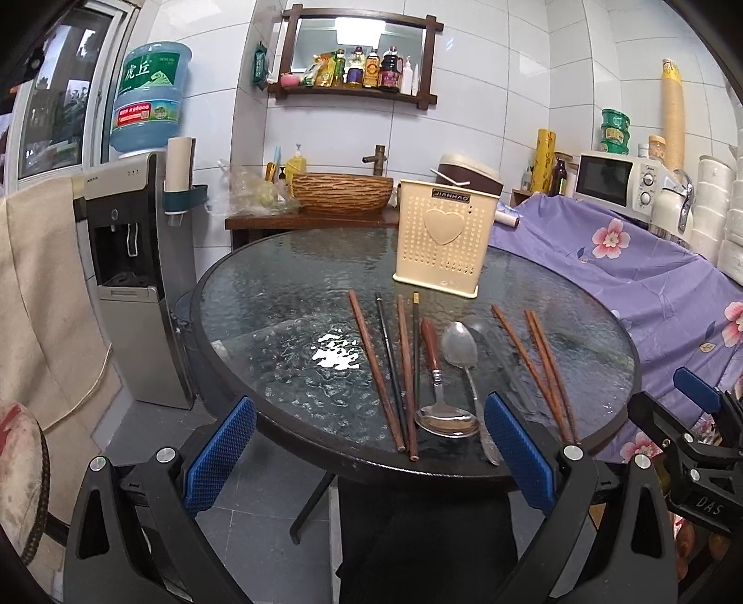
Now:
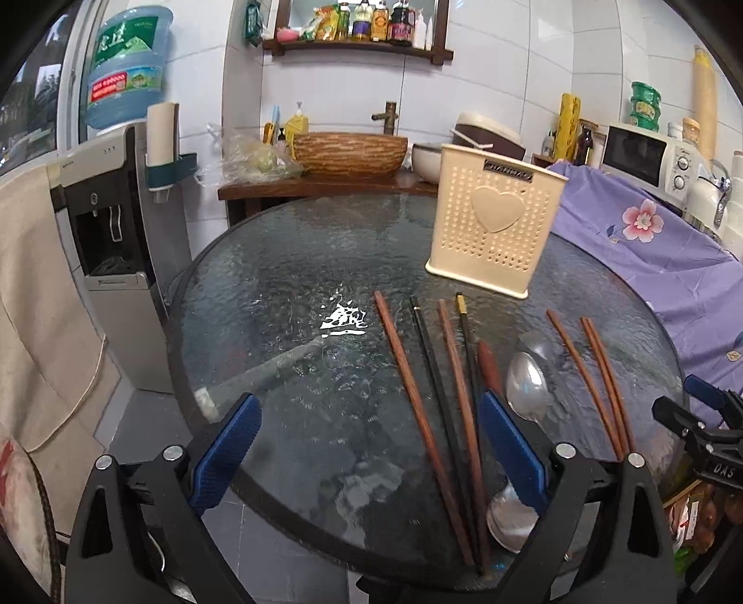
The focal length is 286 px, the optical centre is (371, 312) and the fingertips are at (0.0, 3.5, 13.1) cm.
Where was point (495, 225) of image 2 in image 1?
[443, 239]
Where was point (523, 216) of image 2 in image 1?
[465, 230]
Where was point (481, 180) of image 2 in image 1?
[431, 205]
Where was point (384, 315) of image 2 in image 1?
[356, 309]
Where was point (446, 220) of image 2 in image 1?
[406, 238]
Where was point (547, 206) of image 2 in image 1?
[483, 219]
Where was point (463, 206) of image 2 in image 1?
[418, 225]
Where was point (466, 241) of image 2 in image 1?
[422, 254]
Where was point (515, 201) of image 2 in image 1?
[457, 218]
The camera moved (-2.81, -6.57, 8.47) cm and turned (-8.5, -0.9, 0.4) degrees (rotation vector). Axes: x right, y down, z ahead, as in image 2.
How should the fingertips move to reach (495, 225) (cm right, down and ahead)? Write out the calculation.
Match in image 1: (443, 239)
Lens distortion: too large to triangulate
Depth by eye ≈ 28.0 cm
Right of the camera ≈ 13.6 cm
Down from the camera ≈ -9.5 cm
From the fingertips = (right, down, depth) − fingertips = (13.6, -9.5, 28.0) − (0.0, 3.5, 13.1) = (13.6, -13.0, 14.9) cm
Would the fingertips close on that exact spot? no
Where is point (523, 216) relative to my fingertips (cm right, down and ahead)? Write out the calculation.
Match in image 1: (465, 230)
Lens distortion: too large to triangulate
Depth by eye ≈ 26.1 cm
Right of the camera ≈ 16.3 cm
Down from the camera ≈ -10.2 cm
From the fingertips = (right, down, depth) − fingertips = (16.3, -10.2, 26.1) − (0.0, 3.5, 13.1) = (16.3, -13.7, 13.0) cm
Would the fingertips close on that exact spot? no
